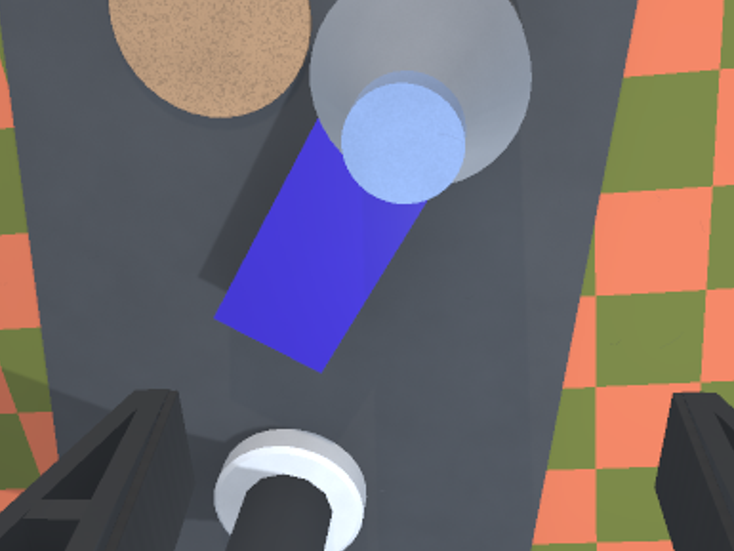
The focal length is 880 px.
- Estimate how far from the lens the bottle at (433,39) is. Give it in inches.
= 9.3
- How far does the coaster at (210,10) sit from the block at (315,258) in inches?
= 4.9
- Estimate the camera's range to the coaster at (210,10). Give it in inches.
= 16.3
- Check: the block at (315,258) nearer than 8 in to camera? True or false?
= false
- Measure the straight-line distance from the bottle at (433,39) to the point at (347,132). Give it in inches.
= 1.7
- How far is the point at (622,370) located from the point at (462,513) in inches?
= 5.3
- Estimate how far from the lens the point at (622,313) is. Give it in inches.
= 18.2
